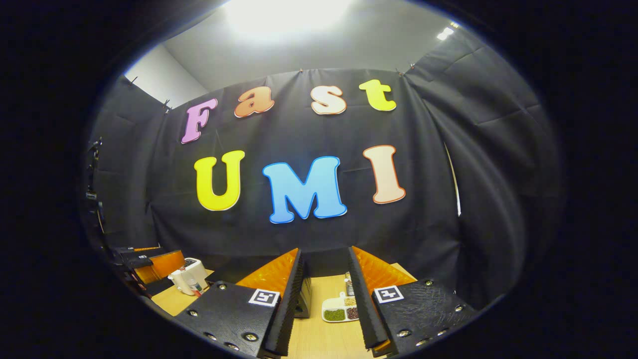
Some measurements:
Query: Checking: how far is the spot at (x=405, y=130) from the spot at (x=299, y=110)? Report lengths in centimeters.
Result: 58.4 centimeters
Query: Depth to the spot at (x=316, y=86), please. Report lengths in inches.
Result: 30.1 inches
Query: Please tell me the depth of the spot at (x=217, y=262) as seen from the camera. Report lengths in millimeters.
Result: 612 millimeters
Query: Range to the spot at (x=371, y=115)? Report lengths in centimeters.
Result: 74.4 centimeters
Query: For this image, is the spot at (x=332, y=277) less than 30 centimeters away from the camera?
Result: no
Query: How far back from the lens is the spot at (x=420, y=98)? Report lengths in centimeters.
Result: 71.5 centimeters
